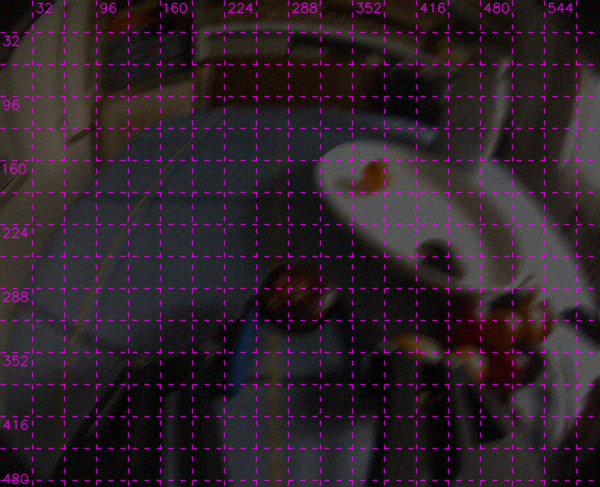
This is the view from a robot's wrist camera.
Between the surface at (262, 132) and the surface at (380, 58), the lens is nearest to the surface at (262, 132).
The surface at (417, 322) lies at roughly 15 centimetres from the camera.
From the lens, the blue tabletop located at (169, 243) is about 18 centimetres away.
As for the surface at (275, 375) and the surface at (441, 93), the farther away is the surface at (441, 93).
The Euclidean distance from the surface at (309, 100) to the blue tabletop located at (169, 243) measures 105 centimetres.
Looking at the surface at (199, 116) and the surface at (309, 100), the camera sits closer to the surface at (199, 116).
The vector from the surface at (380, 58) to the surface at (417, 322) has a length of 130 centimetres.
